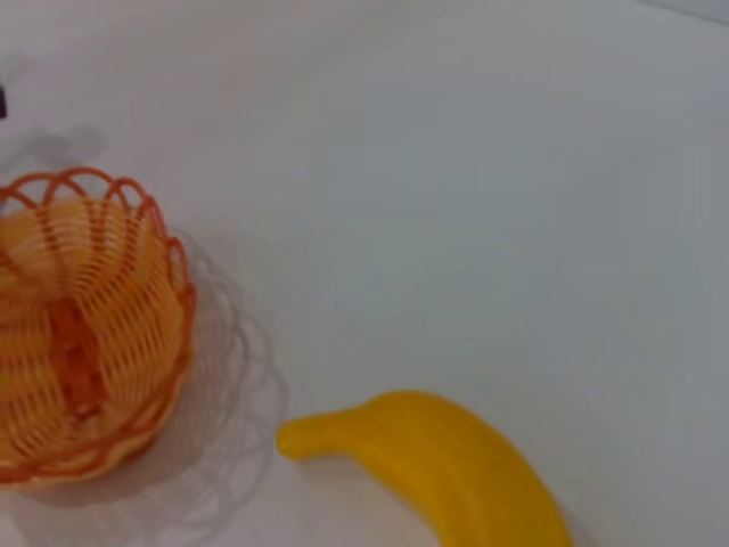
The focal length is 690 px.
How far away does the spot at pixel (496,100) sit from the point where this was shot? Roughly is fine. Reply in plain English. -> Close to 39 cm.
How much depth separates the spot at pixel (568,426) from the basket seen at (85,325)? Roughly is fine. Reply in plain English. -> Close to 7 cm.
Need depth of the spot at pixel (219,113) from the camera. Roughly is fine. Reply in plain English. -> 43 cm from the camera.
Which is the far one, the spot at pixel (65,376) or the spot at pixel (235,500)? Reply in plain English. -> The spot at pixel (65,376) is more distant.
Which has the larger distance to the camera, the spot at pixel (157,129) or the spot at pixel (435,133)? Reply in plain English. -> The spot at pixel (157,129) is further.
Estimate how far the spot at pixel (496,100) lies from the basket seen at (85,325) in the physical scene. Roughly is fine. Reply in plain English. -> About 24 cm apart.
